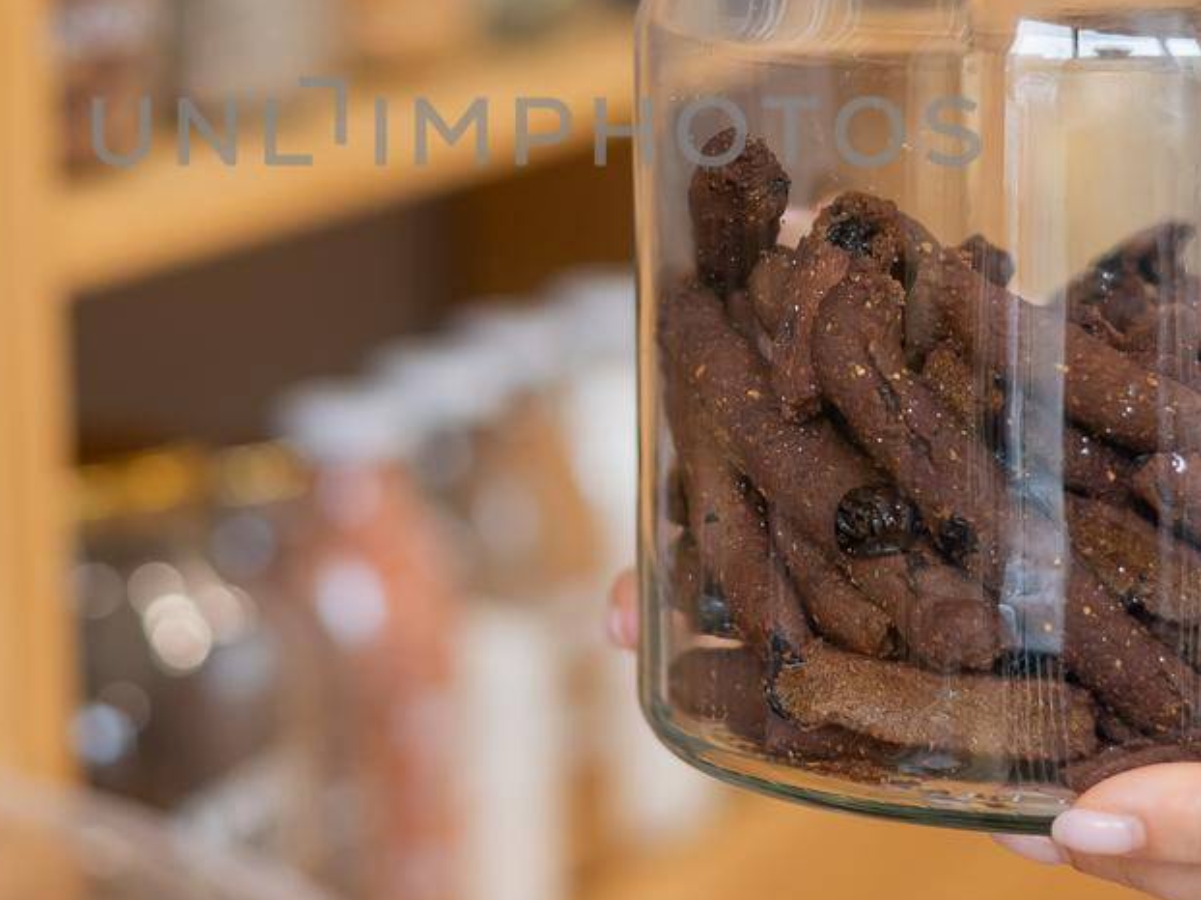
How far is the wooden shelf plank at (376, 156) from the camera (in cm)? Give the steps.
Edges: (48, 233), (632, 72)
Real size ≈ 23.5 cm
Size in the image = √((632 - 48)² + (233 - 72)²) = 606 px
Focal length ≈ 2790 px
Distance = focal length × real size / size in the image = 2790 × 23.5 / 606 = 108.2 cm
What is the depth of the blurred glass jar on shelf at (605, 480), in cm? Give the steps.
Edges: (609, 273), (664, 850)
Real size ≈ 27.5 cm
Size in the image = √((664 - 609)² + (850 - 273)²) = 580 px
Distance = focal length × real size / size in the image = 2790 × 27.5 / 580 = 132.3 cm
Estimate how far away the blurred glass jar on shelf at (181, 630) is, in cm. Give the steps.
Edges: (250, 443), (256, 851)
Real size ≈ 16.2 cm
Size in the image = √((256 - 250)² + (851 - 443)²) = 408 px
Distance = focal length × real size / size in the image = 2790 × 16.2 / 408 = 110.8 cm
